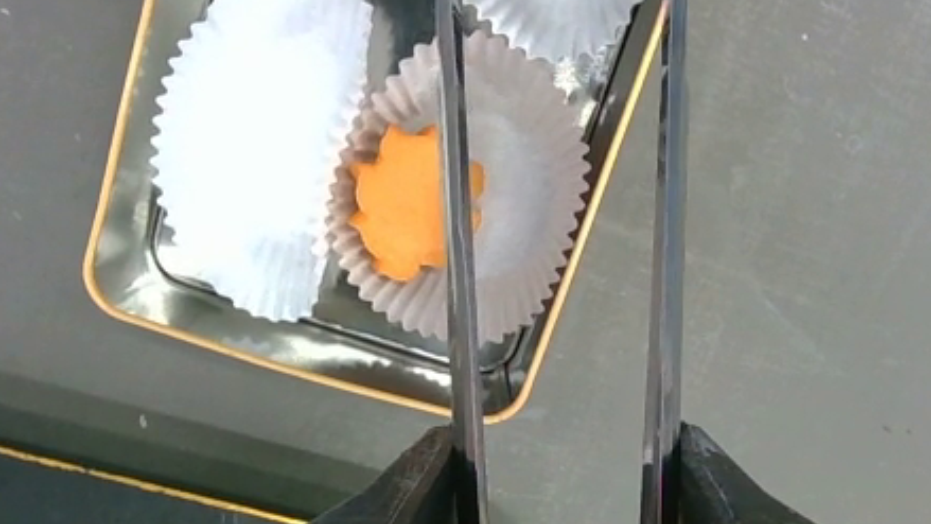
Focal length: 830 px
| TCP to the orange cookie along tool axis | 8.7 cm. |
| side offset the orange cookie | Left: 4.5 cm. |
